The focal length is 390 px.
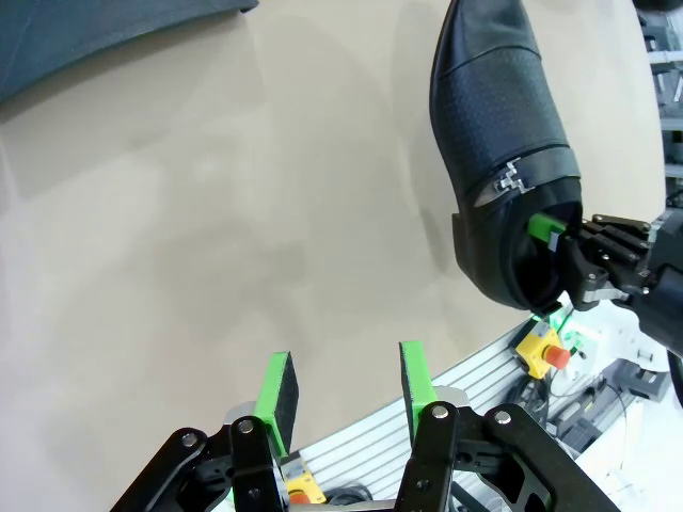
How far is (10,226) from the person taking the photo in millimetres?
226

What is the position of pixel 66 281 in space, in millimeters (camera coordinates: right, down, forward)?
(-220, 15, 254)

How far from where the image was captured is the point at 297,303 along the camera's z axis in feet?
1.100

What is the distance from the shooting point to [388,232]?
355 mm

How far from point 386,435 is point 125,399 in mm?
431

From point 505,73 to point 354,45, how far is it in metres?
0.137

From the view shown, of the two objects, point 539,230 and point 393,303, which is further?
point 393,303

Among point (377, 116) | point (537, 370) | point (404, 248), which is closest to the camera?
point (377, 116)

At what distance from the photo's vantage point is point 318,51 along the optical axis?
0.965 feet

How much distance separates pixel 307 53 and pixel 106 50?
0.164 meters

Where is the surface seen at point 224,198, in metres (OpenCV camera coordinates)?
(-0.093, -0.050, 0.293)

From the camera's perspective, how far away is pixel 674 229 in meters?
0.186

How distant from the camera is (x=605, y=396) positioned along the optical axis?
7.622 ft

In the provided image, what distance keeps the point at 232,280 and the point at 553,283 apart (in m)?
0.259

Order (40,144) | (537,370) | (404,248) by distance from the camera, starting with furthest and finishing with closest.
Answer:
(537,370) > (404,248) > (40,144)

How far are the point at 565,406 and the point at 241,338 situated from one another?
819 millimetres

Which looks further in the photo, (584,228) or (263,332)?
(263,332)

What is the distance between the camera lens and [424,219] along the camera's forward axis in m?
0.367

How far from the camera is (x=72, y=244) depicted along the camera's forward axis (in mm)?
251

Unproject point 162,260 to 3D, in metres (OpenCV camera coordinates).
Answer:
(-0.141, -0.001, 0.284)

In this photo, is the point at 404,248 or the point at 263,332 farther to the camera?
the point at 404,248

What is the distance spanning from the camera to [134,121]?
0.828 feet

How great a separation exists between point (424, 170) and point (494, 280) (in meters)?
0.131
